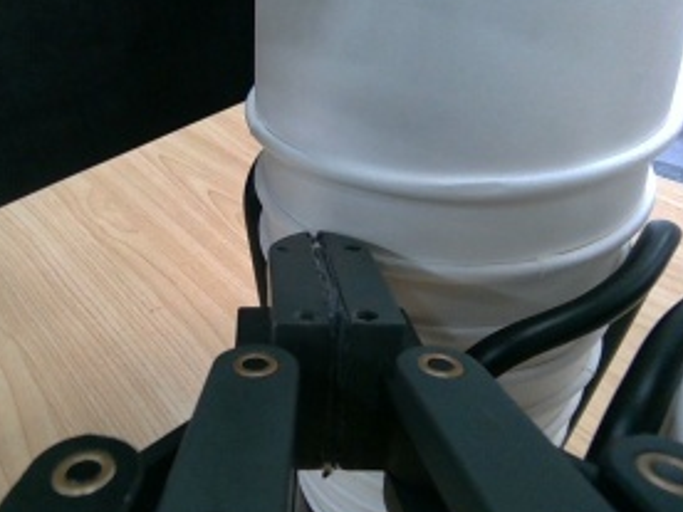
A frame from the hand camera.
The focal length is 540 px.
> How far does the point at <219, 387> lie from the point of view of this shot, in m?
0.063 m
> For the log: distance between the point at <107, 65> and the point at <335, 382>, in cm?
115.5 cm
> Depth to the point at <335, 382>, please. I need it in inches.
3.0 in
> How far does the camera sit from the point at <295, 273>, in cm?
8.4 cm
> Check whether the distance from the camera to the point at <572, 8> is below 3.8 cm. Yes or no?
No
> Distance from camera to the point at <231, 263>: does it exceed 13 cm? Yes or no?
Yes
